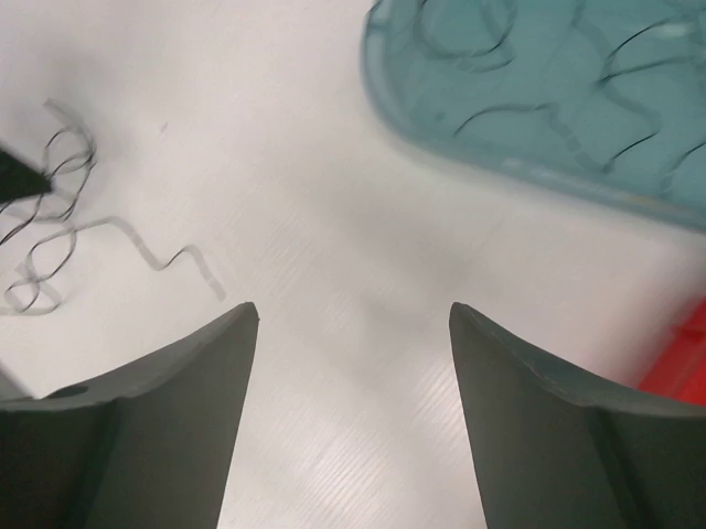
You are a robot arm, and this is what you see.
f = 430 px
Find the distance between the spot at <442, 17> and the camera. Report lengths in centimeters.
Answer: 38.2cm from the camera.
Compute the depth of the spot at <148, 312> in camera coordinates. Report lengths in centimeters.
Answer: I'd say 38.7cm.
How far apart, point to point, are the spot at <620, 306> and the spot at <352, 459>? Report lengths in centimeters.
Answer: Around 25.0cm.
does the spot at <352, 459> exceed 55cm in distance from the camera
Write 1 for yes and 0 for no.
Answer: 0
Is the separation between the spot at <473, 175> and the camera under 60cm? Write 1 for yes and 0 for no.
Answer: 1
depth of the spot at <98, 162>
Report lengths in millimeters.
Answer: Maybe 410mm.
